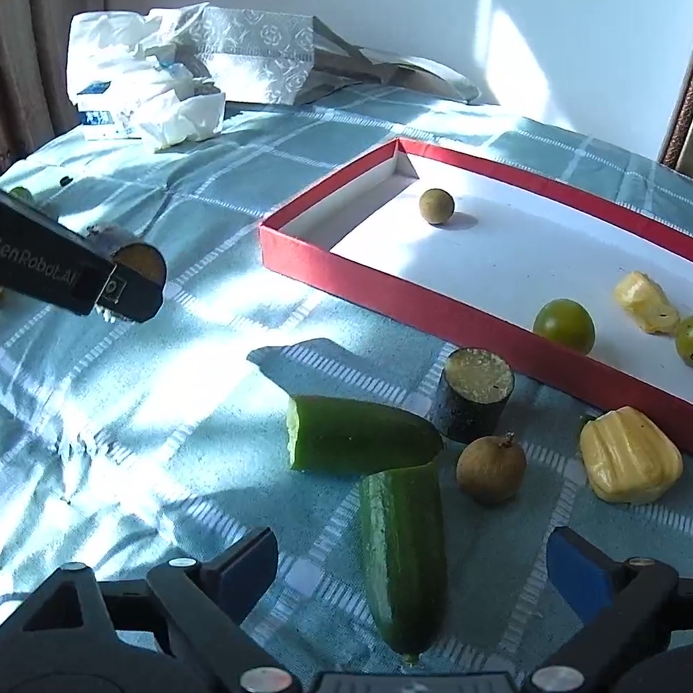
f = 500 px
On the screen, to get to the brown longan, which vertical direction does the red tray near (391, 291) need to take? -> down
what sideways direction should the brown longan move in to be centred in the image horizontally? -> left
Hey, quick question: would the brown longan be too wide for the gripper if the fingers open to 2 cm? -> yep
